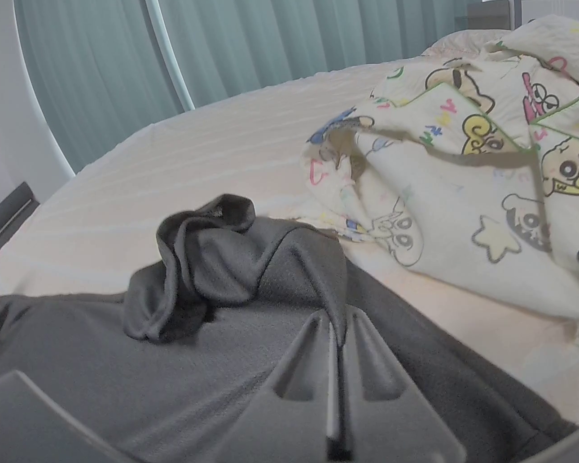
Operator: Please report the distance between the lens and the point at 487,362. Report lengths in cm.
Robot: Roughly 6.4 centimetres
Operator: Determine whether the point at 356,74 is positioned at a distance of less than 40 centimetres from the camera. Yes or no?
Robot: No
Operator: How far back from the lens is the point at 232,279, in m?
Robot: Roughly 0.123 metres
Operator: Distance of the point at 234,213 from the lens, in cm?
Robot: Roughly 16.3 centimetres
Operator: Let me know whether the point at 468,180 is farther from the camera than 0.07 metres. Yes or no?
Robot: Yes
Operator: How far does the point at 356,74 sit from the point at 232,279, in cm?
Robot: Roughly 74.6 centimetres
